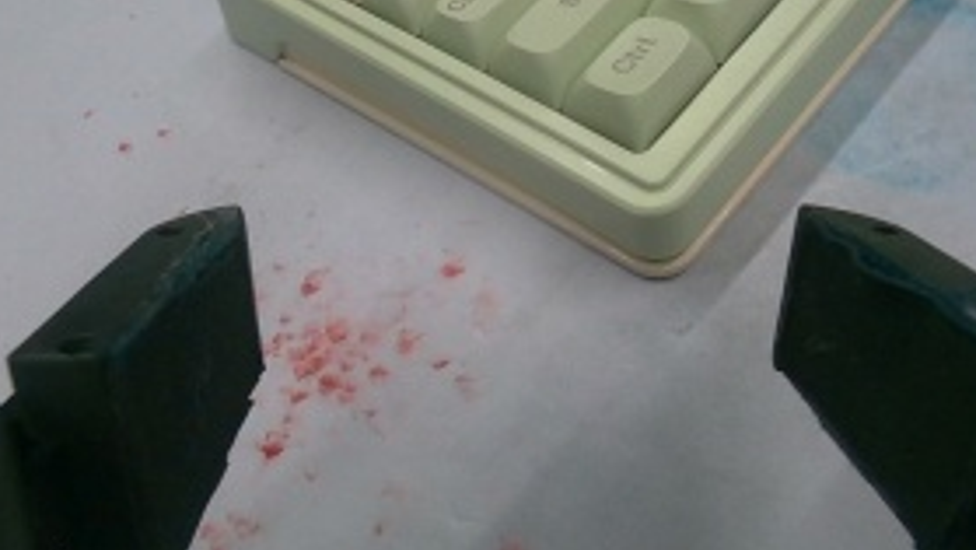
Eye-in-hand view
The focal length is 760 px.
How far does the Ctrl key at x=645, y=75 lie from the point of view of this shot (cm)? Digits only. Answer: 12.8
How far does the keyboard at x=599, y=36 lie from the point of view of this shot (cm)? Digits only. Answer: 13.8
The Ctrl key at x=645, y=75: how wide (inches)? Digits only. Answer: 0.9
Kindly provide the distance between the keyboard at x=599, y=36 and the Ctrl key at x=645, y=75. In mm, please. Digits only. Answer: 15
